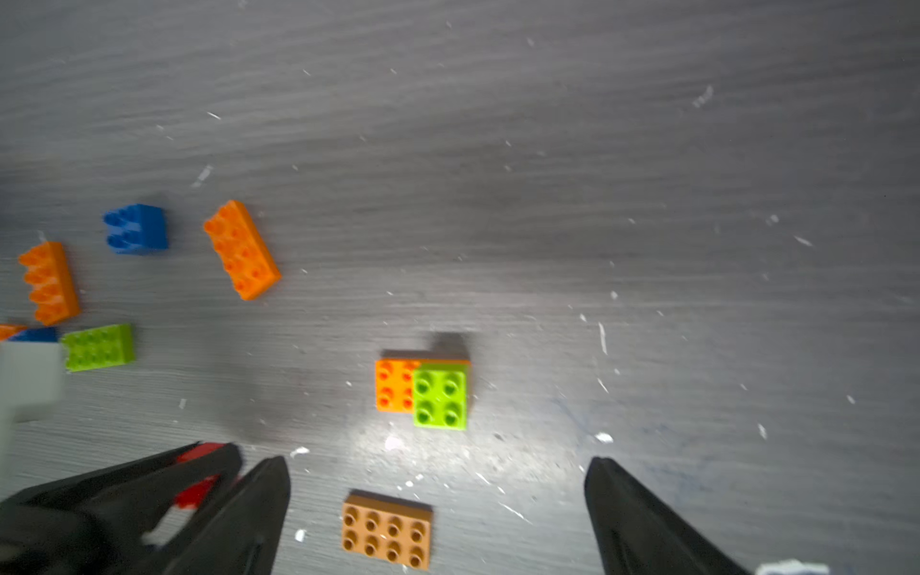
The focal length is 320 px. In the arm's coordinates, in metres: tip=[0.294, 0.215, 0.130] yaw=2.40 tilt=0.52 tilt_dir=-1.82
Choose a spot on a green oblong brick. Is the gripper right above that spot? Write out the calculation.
Green oblong brick: at (98, 346)
Where the gripper would land: (496, 372)
Gap right in the picture ≈ -0.335 m
Gap up in the picture ≈ 0.000 m
Picture right, in the arm's axes = (cos(yaw), sin(yaw)) = (cos(2.40), sin(2.40)) = (-0.737, 0.675)
Picture up, in the arm's axes = (-sin(yaw), cos(yaw)) = (-0.675, -0.737)
Move = gap right × picture right + gap up × picture up = -0.335 × (-0.737, 0.675) + 0.000 × (-0.675, -0.737) = (0.247, -0.226) m
New position = tip + move = (0.294, 0.215) + (0.247, -0.226) = (0.541, -0.011) m
Length of the move = √(0.247² + (-0.226)²) = 0.335 m
Lined up (within 0.02 m)? 0.335 ≥ 0.02, so no
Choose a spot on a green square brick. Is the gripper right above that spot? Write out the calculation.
Green square brick: at (441, 396)
Where the gripper would land: (496, 372)
Gap right in the picture ≈ -0.028 m
Gap up in the picture ≈ -0.008 m
Picture right, in the arm's axes = (cos(yaw), sin(yaw)) = (cos(2.40), sin(2.40)) = (-0.737, 0.675)
Picture up, in the arm's axes = (-sin(yaw), cos(yaw)) = (-0.675, -0.737)
Move = gap right × picture right + gap up × picture up = -0.028 × (-0.737, 0.675) + (-0.008) × (-0.675, -0.737) = (0.026, -0.013) m
New position = tip + move = (0.294, 0.215) + (0.026, -0.013) = (0.320, 0.202) m
Length of the move = √(0.026² + (-0.013)²) = 0.029 m
Lined up (within 0.02 m)? 0.029 ≥ 0.02, so no
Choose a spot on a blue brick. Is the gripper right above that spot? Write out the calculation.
Blue brick: at (135, 229)
Where the gripper would land: (496, 372)
Gap right in the picture ≈ -0.271 m
Gap up in the picture ≈ 0.090 m
Picture right, in the arm's axes = (cos(yaw), sin(yaw)) = (cos(2.40), sin(2.40)) = (-0.737, 0.675)
Picture up, in the arm's axes = (-sin(yaw), cos(yaw)) = (-0.675, -0.737)
Move = gap right × picture right + gap up × picture up = -0.271 × (-0.737, 0.675) + 0.090 × (-0.675, -0.737) = (0.139, -0.249) m
New position = tip + move = (0.294, 0.215) + (0.139, -0.249) = (0.433, -0.034) m
Length of the move = √(0.139² + (-0.249)²) = 0.285 m
Lined up (within 0.02 m)? 0.285 ≥ 0.02, so no
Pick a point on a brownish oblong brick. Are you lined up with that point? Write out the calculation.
Brownish oblong brick: at (387, 530)
Where the gripper would land: (496, 372)
Gap right in the picture ≈ -0.070 m
Gap up in the picture ≈ -0.102 m
Picture right, in the arm's axes = (cos(yaw), sin(yaw)) = (cos(2.40), sin(2.40)) = (-0.737, 0.675)
Picture up, in the arm's axes = (-sin(yaw), cos(yaw)) = (-0.675, -0.737)
Move = gap right × picture right + gap up × picture up = -0.070 × (-0.737, 0.675) + (-0.102) × (-0.675, -0.737) = (0.120, 0.028) m
New position = tip + move = (0.294, 0.215) + (0.120, 0.028) = (0.414, 0.243) m
Length of the move = √(0.120² + 0.028²) = 0.123 m
Lined up (within 0.02 m)? 0.123 ≥ 0.02, so no
